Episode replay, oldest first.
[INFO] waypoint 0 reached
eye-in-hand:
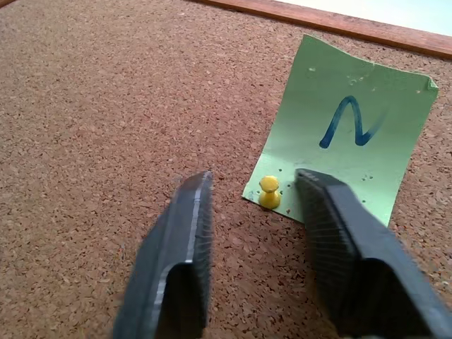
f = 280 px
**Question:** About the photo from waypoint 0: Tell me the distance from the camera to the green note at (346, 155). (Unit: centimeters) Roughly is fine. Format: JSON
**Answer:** {"value_cm": 11}

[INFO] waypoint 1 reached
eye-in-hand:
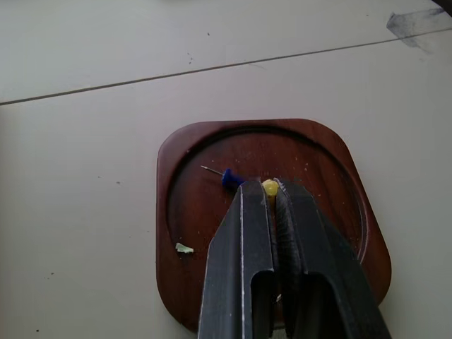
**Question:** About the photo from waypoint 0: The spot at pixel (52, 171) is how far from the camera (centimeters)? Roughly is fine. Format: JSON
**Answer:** {"value_cm": 12}

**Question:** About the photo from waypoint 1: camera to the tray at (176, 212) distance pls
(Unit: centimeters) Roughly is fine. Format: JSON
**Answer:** {"value_cm": 16}

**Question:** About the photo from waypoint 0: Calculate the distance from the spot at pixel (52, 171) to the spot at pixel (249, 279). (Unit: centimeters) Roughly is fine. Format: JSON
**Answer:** {"value_cm": 9}

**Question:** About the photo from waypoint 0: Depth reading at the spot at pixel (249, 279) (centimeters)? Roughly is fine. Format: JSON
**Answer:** {"value_cm": 9}

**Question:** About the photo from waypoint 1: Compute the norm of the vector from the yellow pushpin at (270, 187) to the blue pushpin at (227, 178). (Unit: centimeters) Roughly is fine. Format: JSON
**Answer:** {"value_cm": 8}

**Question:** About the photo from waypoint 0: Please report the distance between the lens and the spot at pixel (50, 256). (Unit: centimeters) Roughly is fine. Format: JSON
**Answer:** {"value_cm": 10}

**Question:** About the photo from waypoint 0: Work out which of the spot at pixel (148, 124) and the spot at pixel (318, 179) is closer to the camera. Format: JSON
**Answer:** {"value": "spot at pixel (318, 179)"}

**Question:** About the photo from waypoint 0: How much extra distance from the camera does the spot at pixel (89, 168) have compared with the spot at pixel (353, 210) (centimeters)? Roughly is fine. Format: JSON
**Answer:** {"value_cm": 5}

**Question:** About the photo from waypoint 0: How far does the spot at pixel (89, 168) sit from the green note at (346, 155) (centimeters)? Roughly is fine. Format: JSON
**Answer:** {"value_cm": 10}

